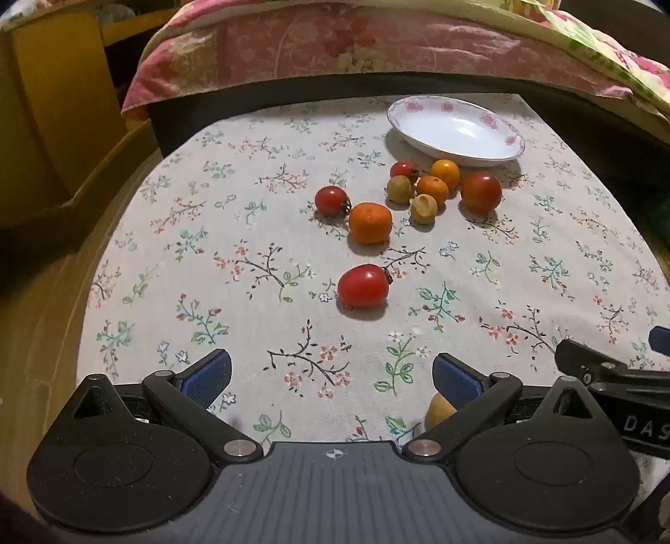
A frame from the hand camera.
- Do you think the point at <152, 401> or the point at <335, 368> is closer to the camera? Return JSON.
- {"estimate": "point at <152, 401>"}
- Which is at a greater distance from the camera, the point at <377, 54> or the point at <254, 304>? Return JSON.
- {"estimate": "point at <377, 54>"}
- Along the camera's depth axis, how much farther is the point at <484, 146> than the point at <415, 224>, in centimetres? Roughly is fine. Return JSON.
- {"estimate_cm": 8}
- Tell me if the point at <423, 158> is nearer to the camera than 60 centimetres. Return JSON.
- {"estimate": true}
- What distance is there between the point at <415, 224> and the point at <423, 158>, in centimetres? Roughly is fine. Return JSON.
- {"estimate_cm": 12}
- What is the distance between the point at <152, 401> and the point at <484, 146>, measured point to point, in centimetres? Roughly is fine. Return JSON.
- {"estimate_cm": 43}
